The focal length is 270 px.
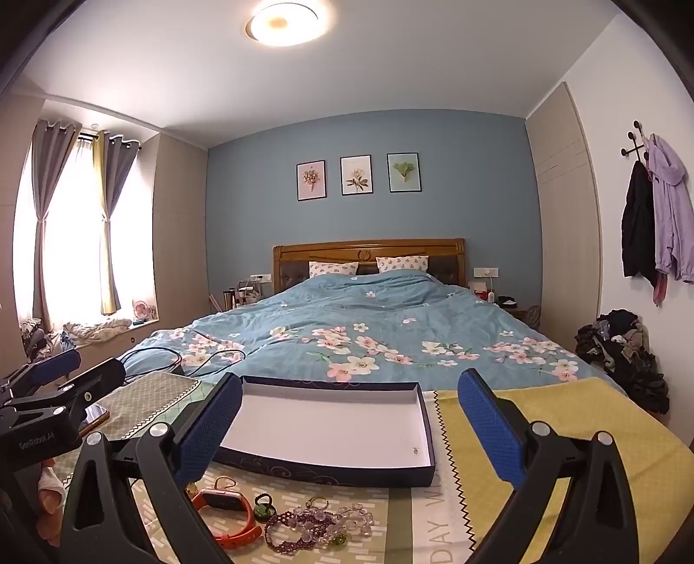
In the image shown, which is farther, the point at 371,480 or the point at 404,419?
the point at 404,419

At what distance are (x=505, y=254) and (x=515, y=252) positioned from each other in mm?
121

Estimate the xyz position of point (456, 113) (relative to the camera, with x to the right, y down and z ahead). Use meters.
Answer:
(1.106, -1.908, 2.060)

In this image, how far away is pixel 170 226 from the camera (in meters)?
2.201

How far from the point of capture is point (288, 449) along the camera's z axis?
289 millimetres

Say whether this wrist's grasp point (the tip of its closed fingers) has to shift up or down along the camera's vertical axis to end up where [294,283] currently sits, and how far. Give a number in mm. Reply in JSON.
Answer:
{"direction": "up", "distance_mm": 202}

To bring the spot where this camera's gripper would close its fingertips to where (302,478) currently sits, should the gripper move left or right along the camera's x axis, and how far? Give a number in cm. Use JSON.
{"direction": "left", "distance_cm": 5.0}

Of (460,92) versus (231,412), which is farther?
(460,92)

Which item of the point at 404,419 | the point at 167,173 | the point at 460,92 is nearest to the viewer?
the point at 404,419

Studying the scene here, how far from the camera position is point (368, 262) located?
2.355m

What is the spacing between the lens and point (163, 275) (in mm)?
2163

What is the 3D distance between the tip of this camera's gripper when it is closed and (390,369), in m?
0.572

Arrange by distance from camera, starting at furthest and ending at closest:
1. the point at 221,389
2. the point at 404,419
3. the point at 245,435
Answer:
the point at 404,419 → the point at 245,435 → the point at 221,389

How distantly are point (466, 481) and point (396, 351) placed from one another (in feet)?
2.152

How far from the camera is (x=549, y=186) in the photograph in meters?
1.794

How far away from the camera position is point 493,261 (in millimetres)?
2250

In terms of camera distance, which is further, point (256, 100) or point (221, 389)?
point (256, 100)

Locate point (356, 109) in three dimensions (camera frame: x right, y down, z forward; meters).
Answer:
(0.082, -1.930, 2.185)

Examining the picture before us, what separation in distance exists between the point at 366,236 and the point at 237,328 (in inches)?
62.68

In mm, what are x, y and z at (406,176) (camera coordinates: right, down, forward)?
(544, -1168, 2288)

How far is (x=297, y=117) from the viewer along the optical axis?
227.3cm

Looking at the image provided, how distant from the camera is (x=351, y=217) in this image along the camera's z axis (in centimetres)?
244.4

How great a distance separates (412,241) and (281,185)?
4.761ft

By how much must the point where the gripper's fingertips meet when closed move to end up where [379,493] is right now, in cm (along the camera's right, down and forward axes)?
(3.0, 15.8, 8.8)

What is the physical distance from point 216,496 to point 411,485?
0.193 meters

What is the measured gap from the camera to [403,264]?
216.1 cm

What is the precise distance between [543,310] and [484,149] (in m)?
1.706
